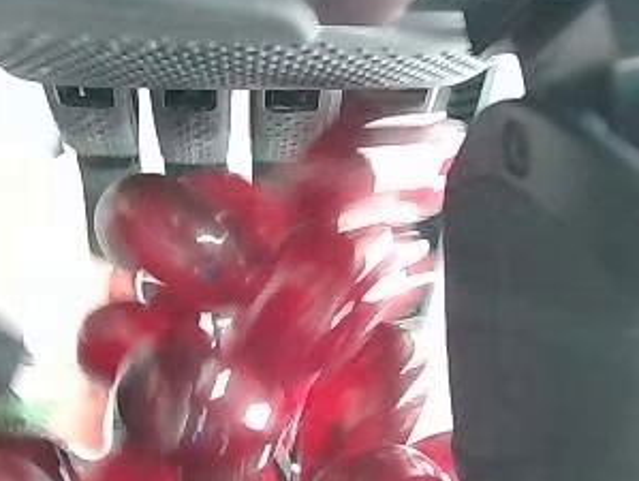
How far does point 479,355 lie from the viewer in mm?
71

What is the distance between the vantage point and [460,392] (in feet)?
0.245

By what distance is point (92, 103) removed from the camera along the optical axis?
0.103 metres

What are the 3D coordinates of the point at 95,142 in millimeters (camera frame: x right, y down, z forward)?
(-39, -17, 111)

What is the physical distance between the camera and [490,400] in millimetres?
71

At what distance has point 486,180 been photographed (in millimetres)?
66

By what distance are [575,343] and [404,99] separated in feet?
0.148

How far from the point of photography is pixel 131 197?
0.284 feet

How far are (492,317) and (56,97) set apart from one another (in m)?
0.073

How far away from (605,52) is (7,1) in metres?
0.050

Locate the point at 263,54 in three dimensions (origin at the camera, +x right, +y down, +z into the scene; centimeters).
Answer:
(-0.6, -1.9, 6.9)

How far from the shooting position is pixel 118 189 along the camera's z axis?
0.087 m

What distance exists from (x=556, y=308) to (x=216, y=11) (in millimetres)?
40

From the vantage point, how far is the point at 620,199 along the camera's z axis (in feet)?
0.181

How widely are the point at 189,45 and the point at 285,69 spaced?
0.011m

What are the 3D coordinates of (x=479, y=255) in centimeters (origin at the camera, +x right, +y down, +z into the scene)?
(1.6, 0.2, 6.9)

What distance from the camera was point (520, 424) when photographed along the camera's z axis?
0.068 metres
